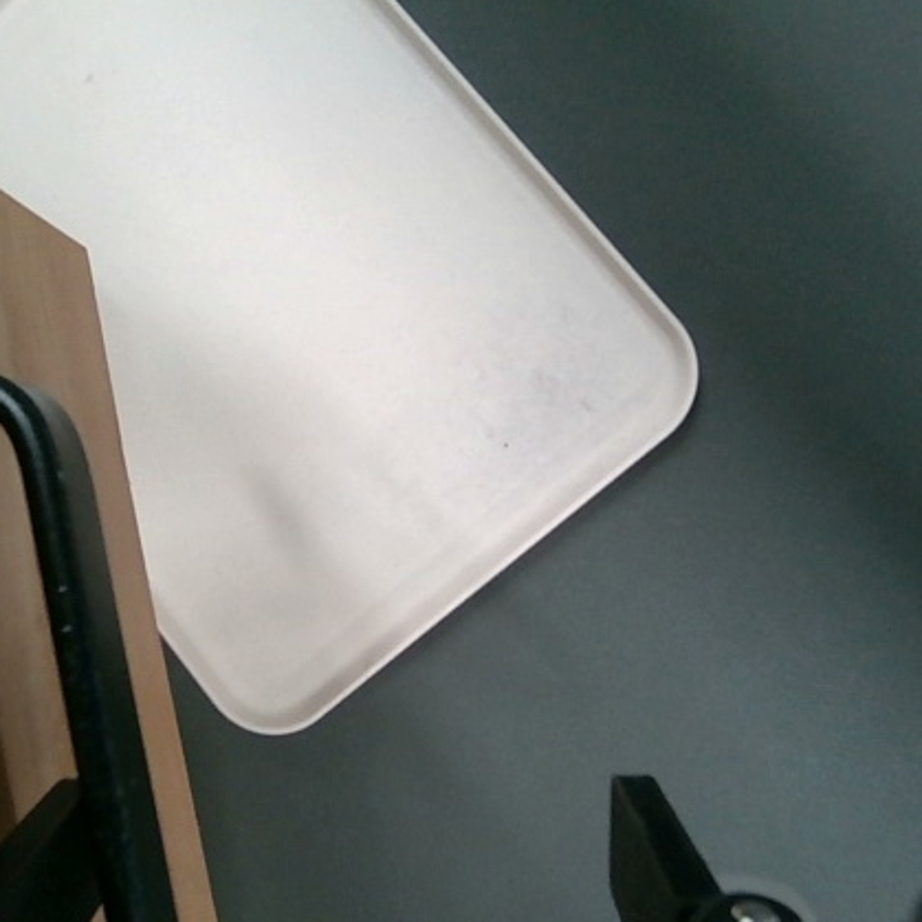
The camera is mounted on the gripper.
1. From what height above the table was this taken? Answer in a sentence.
It's 38.5 centimetres up.
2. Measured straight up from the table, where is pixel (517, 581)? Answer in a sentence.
It's 0.0 centimetres up.
